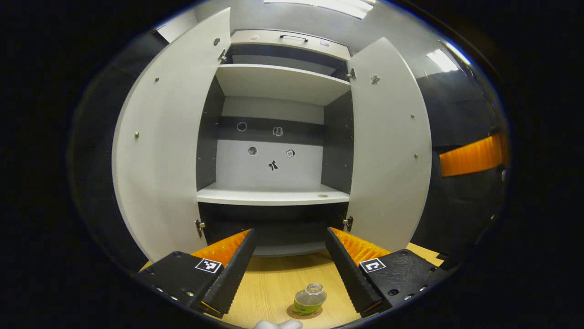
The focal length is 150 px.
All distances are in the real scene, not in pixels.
straight-line distance the spot at 389,131 to the spot at 179,207 - 19.5 in
the spot at 415,140/the spot at 389,131 farther from lens - The spot at 389,131
point-to-point distance the spot at 292,80–the spot at 180,173 - 18.1 in
the spot at 237,136 depth estimate - 22.6 in
spatial distance the spot at 415,140 to the spot at 302,260 - 23.4 in
camera depth of the spot at 292,80 - 16.6 in
farther from camera (the spot at 180,173 vs the spot at 302,260) - The spot at 302,260
